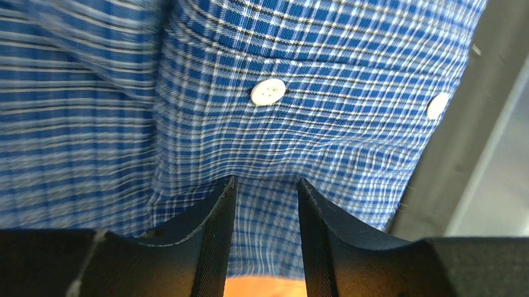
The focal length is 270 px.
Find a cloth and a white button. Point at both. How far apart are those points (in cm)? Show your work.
Cloth: pixel (133, 124), depth ≈ 12.1 cm
White button: pixel (269, 90), depth ≈ 11.2 cm
Gap across the image ≈ 6.3 cm
Depth gap = 12.1 - 11.2 = 0.9 cm
Straight-line distance = √(gap across the image² + depth gap²) = √(6.3² + 0.9²) = 6.4 cm
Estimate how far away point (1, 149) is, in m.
0.104
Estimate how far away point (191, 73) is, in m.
0.102
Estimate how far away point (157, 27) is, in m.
0.098
